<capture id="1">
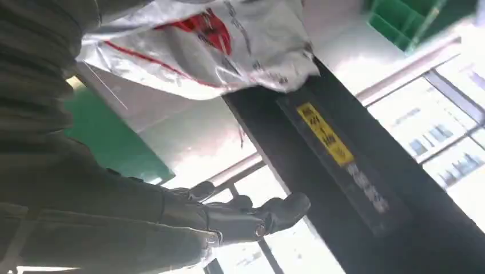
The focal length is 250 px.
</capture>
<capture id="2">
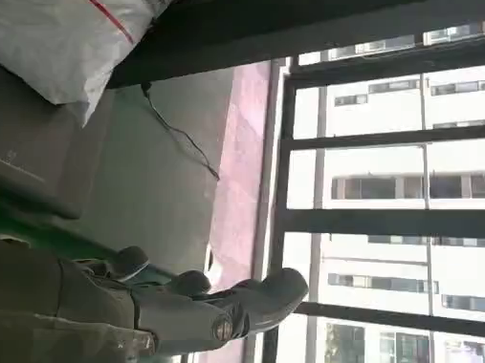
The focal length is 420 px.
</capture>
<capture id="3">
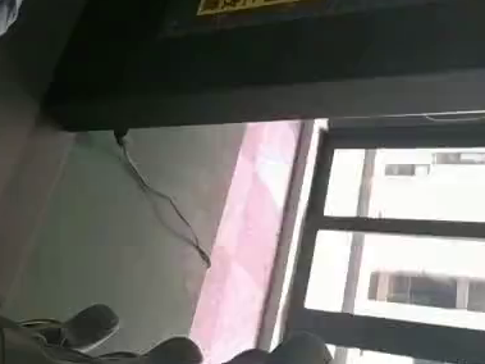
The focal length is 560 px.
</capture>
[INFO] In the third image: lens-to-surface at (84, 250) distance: 47.3 centimetres
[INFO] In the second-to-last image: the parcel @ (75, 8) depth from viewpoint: 28.2 centimetres
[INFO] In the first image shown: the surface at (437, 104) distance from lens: 205.9 centimetres
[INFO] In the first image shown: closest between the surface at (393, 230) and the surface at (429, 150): the surface at (393, 230)
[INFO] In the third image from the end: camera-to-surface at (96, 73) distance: 25.9 centimetres
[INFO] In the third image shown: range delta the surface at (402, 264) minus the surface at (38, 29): 213.0 centimetres
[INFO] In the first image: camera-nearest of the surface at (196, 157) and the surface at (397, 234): the surface at (397, 234)
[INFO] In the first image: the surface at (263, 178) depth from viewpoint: 234.6 centimetres
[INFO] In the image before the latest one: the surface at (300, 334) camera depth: 230.5 centimetres
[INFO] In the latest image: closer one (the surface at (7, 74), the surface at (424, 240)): the surface at (7, 74)
